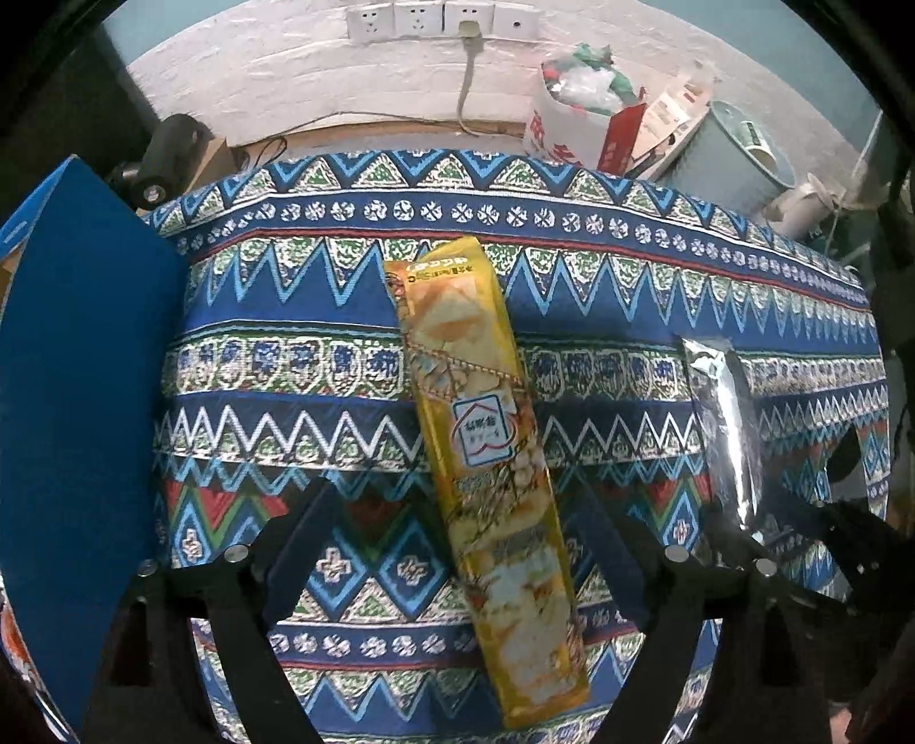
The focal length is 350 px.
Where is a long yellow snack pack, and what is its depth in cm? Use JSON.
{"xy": [486, 469], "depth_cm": 11.8}
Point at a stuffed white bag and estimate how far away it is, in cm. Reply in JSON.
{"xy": [572, 115], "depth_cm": 38.4}
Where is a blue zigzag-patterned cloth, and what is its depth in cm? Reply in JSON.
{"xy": [629, 285], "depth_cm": 16.5}
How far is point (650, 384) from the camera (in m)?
0.161
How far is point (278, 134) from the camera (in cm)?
58.0
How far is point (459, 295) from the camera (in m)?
0.126
